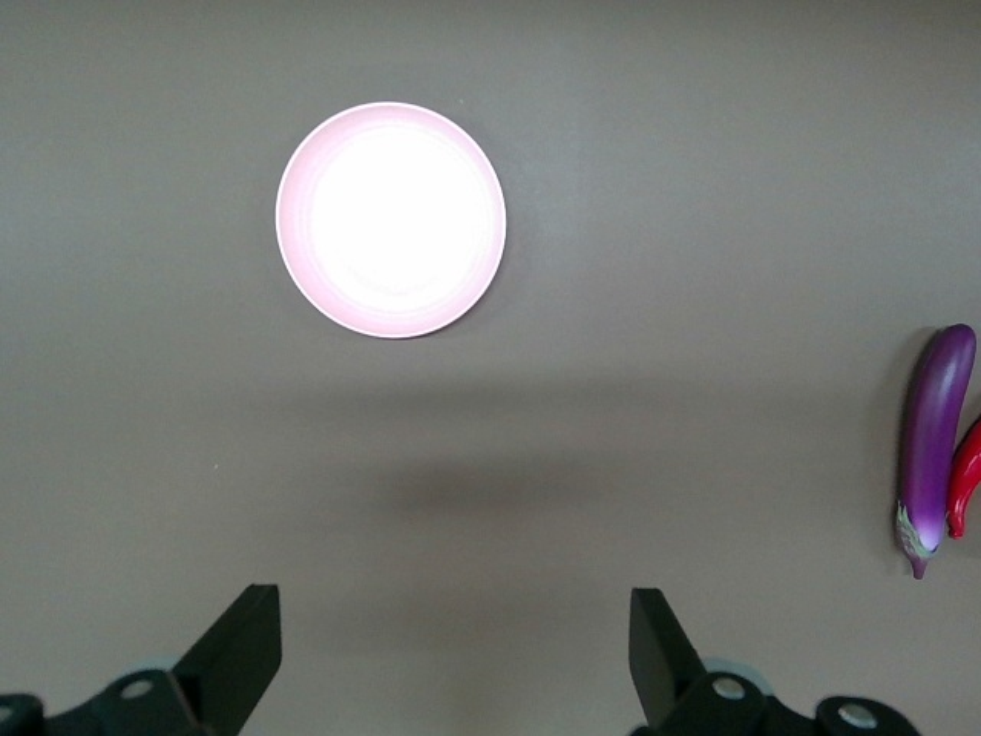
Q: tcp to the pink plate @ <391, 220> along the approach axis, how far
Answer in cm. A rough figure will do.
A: 38 cm in the pointing direction.
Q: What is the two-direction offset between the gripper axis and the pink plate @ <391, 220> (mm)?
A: The gripper should go 82 mm left and 167 mm up.
